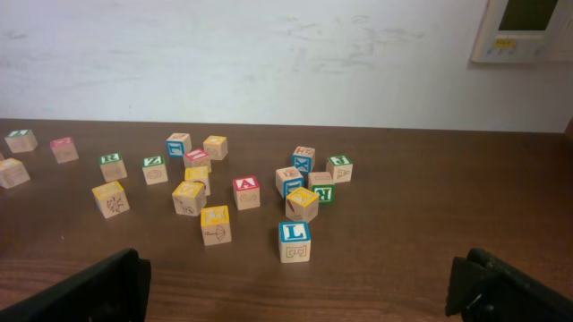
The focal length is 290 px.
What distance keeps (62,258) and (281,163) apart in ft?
1.02

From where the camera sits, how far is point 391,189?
42.7 cm

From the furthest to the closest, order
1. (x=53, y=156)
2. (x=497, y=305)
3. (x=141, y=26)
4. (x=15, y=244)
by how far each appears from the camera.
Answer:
(x=141, y=26) > (x=53, y=156) > (x=15, y=244) > (x=497, y=305)

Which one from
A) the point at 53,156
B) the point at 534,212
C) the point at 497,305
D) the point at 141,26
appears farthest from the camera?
the point at 141,26

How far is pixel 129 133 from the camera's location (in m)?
0.58

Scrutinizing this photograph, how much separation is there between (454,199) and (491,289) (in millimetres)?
385

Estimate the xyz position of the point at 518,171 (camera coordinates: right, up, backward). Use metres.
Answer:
(0.390, -0.018, -0.478)

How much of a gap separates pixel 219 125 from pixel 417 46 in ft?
1.38

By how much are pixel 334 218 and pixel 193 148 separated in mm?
297

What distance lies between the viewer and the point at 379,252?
0.32 metres

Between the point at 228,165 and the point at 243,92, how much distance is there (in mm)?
192

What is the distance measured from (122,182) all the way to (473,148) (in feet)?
2.02

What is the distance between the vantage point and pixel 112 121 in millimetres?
636

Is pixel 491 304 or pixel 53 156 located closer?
pixel 491 304

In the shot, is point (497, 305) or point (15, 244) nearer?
point (497, 305)

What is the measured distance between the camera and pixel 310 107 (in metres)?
0.61

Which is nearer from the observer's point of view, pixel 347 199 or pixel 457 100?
pixel 347 199

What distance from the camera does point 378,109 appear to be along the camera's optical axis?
0.61 metres

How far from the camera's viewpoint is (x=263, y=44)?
0.55m

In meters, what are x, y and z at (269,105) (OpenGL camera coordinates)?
(-0.030, 0.116, -0.610)

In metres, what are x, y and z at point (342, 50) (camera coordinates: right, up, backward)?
(0.111, 0.209, -0.550)

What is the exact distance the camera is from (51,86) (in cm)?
60.5

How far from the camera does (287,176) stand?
1.290ft
